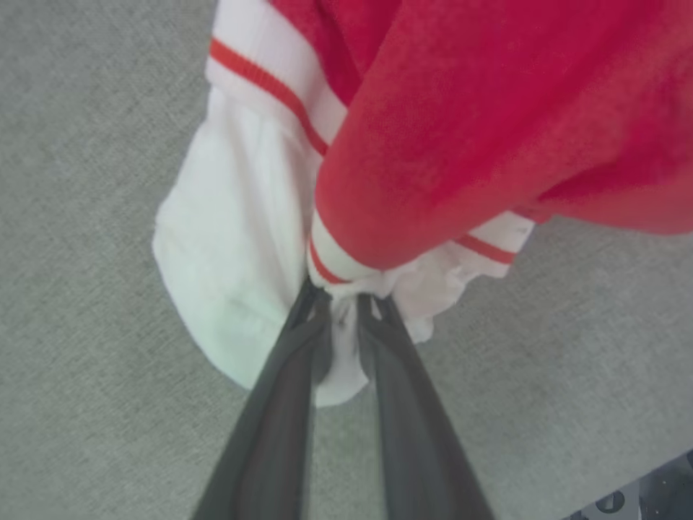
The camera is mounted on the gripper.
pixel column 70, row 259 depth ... 121 mm
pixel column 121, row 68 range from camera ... 106 mm
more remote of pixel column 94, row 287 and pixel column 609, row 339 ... pixel column 94, row 287
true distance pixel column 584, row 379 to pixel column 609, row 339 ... 15 mm
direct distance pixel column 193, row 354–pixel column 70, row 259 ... 54 mm
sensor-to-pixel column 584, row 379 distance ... 104 mm
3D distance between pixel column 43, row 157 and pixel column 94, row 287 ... 46 mm
